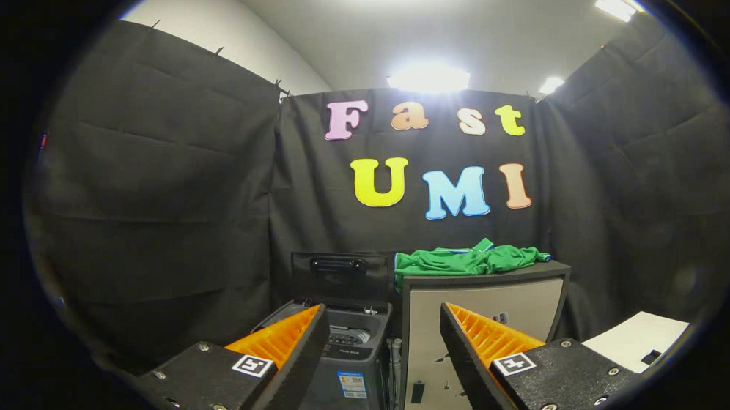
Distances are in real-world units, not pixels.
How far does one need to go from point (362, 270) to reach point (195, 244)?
0.703 metres

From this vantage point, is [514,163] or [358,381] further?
[514,163]

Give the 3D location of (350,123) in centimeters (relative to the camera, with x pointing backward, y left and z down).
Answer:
(-142.8, 9.9, -58.7)

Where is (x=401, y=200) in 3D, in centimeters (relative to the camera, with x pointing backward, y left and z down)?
(-134.5, -20.4, -2.6)

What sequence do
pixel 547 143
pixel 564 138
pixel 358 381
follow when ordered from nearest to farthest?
1. pixel 358 381
2. pixel 564 138
3. pixel 547 143

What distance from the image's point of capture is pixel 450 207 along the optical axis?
1.275 metres

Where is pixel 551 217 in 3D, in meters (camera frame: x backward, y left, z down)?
(-1.104, -1.093, 0.080)

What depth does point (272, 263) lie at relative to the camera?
1.228m

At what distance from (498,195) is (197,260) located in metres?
1.556

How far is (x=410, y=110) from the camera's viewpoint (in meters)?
1.427

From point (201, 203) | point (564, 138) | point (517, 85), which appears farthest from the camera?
point (517, 85)

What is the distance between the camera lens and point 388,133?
141.5 cm

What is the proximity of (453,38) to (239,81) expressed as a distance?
2412 mm

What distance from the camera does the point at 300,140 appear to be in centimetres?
137.8

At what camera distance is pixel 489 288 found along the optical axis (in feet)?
1.275

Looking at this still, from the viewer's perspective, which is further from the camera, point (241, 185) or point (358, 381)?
point (241, 185)

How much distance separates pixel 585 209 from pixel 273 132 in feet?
6.137

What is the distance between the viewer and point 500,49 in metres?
2.009

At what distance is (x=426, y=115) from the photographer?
140.9 centimetres

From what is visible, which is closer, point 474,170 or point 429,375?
point 429,375

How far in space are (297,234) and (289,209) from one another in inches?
6.44

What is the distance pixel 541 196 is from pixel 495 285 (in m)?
1.134

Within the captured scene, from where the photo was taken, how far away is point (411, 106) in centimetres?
143.4
